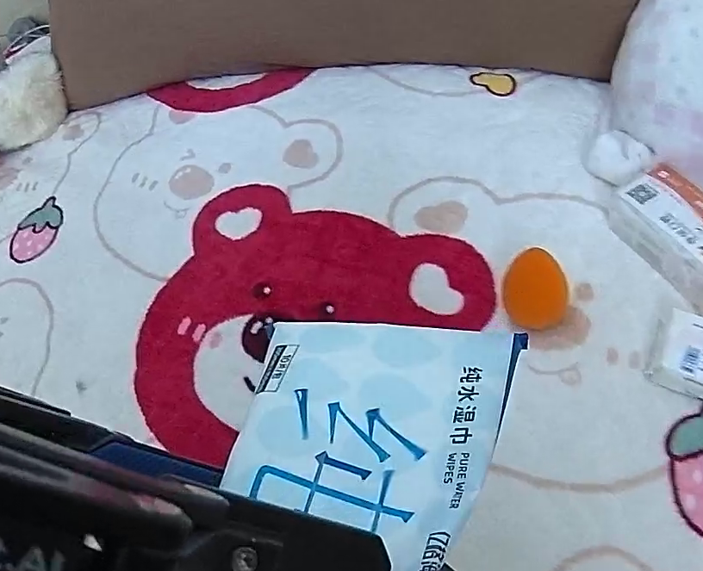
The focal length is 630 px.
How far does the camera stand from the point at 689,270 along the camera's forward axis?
1.109 feet

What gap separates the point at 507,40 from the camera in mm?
483

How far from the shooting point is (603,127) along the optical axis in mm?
444

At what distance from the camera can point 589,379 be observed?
339 millimetres

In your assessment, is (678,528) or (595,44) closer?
(678,528)

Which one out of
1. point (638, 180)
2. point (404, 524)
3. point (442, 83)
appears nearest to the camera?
point (404, 524)

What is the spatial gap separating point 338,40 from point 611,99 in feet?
0.78

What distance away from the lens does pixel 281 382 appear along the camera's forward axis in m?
0.16

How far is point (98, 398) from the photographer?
0.41 meters

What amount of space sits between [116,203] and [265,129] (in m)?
0.15

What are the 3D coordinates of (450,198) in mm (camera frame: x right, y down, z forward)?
(68, -62, 442)

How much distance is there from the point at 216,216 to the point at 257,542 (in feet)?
1.39

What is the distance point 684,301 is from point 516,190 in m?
0.14

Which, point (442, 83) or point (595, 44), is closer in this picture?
point (595, 44)

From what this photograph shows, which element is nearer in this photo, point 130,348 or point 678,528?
point 678,528

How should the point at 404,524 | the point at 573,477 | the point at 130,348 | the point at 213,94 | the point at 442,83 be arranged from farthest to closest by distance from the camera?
the point at 213,94, the point at 442,83, the point at 130,348, the point at 573,477, the point at 404,524

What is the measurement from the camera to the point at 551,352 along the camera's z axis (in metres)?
0.35

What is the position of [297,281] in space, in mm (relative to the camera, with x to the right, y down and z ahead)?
(-36, -3, 431)

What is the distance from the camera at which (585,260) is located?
1.267 ft

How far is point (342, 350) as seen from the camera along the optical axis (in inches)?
6.53

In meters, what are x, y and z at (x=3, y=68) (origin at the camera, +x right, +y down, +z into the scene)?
(-0.371, -0.263, 0.613)

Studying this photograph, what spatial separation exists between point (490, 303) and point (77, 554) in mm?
344

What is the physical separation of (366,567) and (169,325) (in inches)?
13.83
